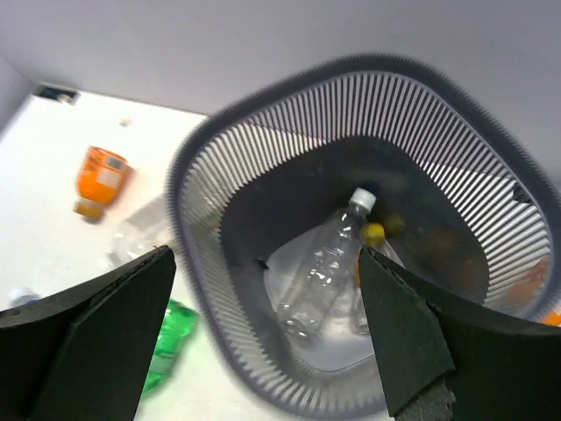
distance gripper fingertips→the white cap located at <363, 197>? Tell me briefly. From the end effector fingertips to the white cap located at <363, 197> it is 318 mm.
